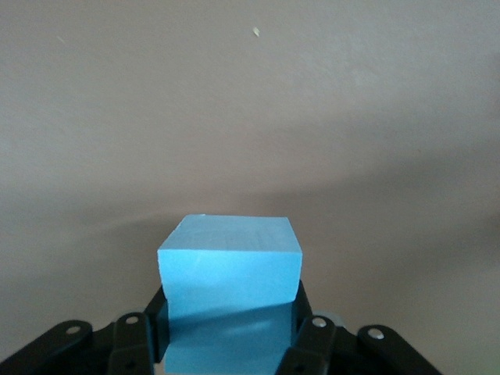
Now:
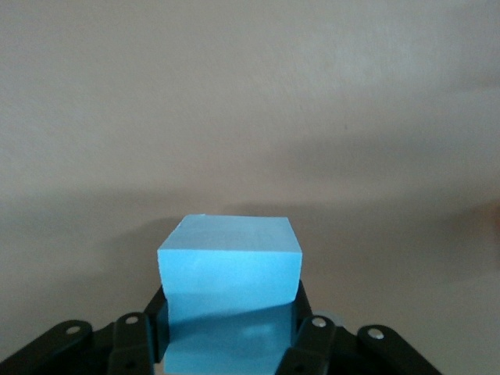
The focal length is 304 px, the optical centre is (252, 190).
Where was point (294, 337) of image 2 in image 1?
on the gripper
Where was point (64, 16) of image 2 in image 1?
[216, 81]
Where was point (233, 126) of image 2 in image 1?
[337, 158]
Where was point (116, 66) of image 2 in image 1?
[253, 116]
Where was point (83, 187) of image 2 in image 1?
[227, 210]
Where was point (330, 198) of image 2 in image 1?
[406, 208]
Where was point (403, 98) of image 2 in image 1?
[461, 128]
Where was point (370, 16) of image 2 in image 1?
[438, 66]
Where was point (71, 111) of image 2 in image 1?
[219, 152]
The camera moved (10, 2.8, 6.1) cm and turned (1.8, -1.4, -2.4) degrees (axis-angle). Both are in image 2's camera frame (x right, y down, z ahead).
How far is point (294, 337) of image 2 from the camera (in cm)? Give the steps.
Match in image 1: it moves with the camera, so can't triangulate
Depth ≈ 13.2 cm
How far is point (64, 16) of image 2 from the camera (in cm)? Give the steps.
Match in image 1: (216, 81)
Lens distortion: small
Corrected for the turn = (216, 81) rotated by (-1.8, 1.4, 2.4) degrees = (228, 91)
Shift in x = 228 - 64 = 164 px
Pixels from centre = 228 - 252 = -24 px
Depth = (focal length × move right - pixels from centre × move ahead) / shift = (304 × 10 - (-24) × 6.1) / 164 = (3040 - (-146.4)) / 164 = 3186.4 / 164 = 19.4 cm
